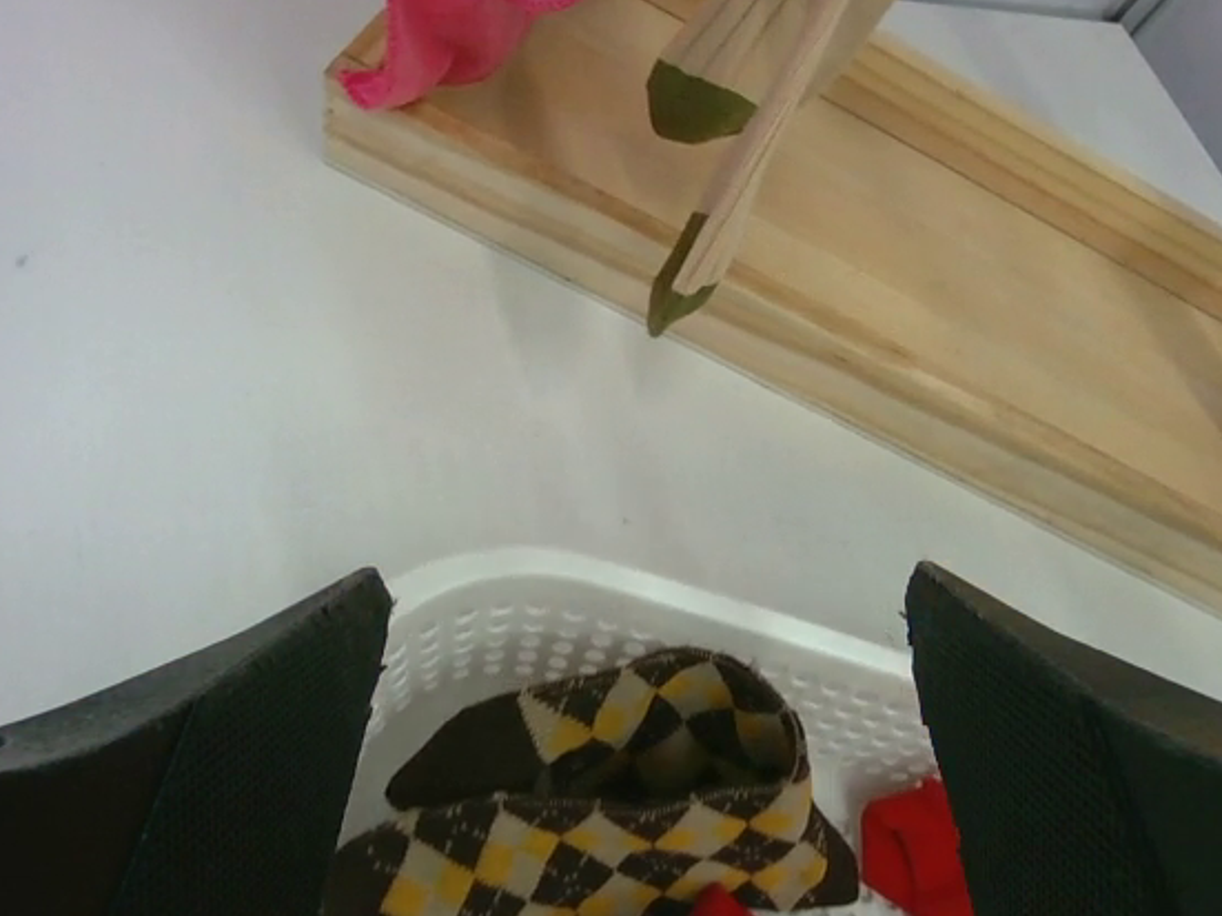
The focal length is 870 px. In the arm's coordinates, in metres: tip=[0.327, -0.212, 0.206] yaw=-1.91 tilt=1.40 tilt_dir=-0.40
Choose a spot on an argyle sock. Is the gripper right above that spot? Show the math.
Argyle sock: pixel (575, 810)
Where the gripper would land: (500, 750)
Error right in the picture: about 0.023 m
Error up in the picture: about -0.016 m
Picture right, in the arm's axes = (cos(yaw), sin(yaw)) = (cos(-1.91), sin(-1.91)) = (-0.333, -0.943)
Picture up, in the arm's axes = (-sin(yaw), cos(yaw)) = (0.943, -0.333)
Move = error right * picture right + error up * picture up = 0.023 * (-0.333, -0.943) + (-0.016) * (0.943, -0.333) = (-0.023, -0.016) m
New position = tip + move = (0.327, -0.212) + (-0.023, -0.016) = (0.304, -0.228) m
Distance to move = sqrt((-0.023)^2 + (-0.016)^2) = 0.028 m
Lined up (within 0.02 m)? 0.028 >= 0.02, so no
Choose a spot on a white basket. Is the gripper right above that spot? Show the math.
White basket: pixel (495, 622)
Where the gripper would land: (500, 750)
Error right in the picture: about -0.006 m
Error up in the picture: about 0.036 m
Picture right, in the arm's axes = (cos(yaw), sin(yaw)) = (cos(-1.91), sin(-1.91)) = (-0.333, -0.943)
Picture up, in the arm's axes = (-sin(yaw), cos(yaw)) = (0.943, -0.333)
Move = error right * picture right + error up * picture up = -0.006 * (-0.333, -0.943) + 0.036 * (0.943, -0.333) = (0.036, -0.006) m
New position = tip + move = (0.327, -0.212) + (0.036, -0.006) = (0.363, -0.218) m
Distance to move = sqrt(0.036^2 + (-0.006)^2) = 0.036 m
Lined up (within 0.02 m)? 0.036 >= 0.02, so no
